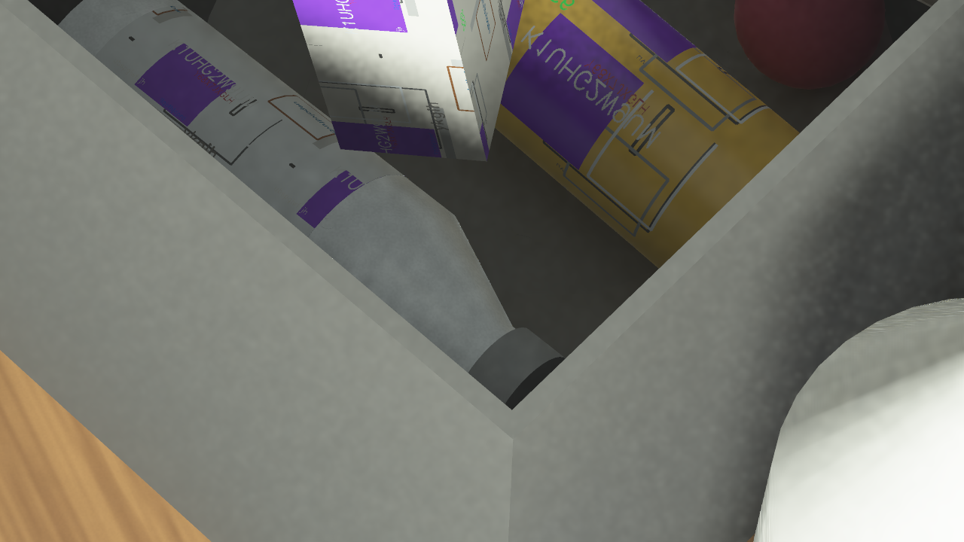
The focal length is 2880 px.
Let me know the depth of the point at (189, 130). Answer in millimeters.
755

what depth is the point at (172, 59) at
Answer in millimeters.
766

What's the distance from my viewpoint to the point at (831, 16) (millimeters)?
800

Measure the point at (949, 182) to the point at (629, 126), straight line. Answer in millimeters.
105

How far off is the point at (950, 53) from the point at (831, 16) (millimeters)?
180

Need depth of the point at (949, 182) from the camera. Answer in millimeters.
697

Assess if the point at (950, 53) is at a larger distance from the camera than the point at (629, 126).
no

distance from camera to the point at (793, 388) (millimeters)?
709

